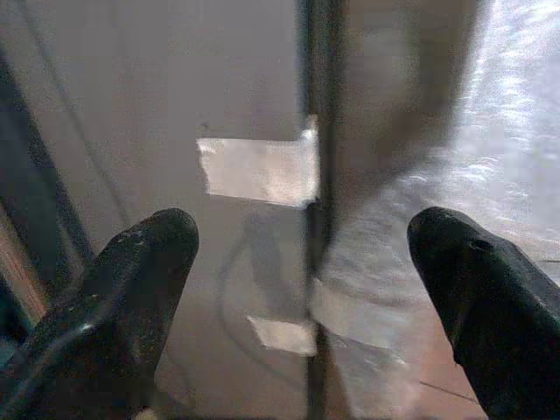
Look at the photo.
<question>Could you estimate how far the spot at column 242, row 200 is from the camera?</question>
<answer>~0.215 meters</answer>
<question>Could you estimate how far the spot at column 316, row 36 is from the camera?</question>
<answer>~0.150 meters</answer>
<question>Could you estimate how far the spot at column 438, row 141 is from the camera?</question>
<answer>~0.165 meters</answer>
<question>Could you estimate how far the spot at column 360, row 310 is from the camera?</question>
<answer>~0.228 meters</answer>
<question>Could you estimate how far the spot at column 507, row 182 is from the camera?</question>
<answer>~0.178 meters</answer>
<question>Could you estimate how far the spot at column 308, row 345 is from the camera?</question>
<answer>~0.278 meters</answer>
